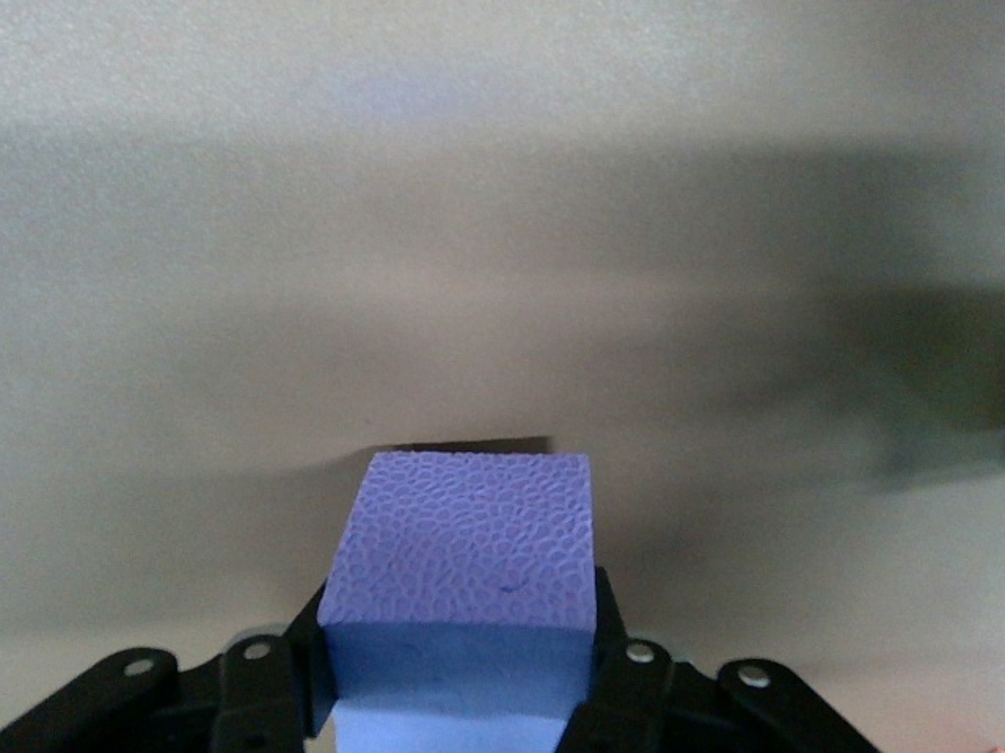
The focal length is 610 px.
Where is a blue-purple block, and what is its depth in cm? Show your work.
Pixel: (459, 611)
Edge pixels: (322, 602), (594, 602)
Apparent size = 594 - 322 = 272 px
True size ~ 5.5 cm
Depth = focal length * true size / apparent size = 610 * 5.5 / 272 = 12.3 cm
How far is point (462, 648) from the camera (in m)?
0.12
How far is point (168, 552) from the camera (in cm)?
18.1
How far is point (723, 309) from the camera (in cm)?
17.0
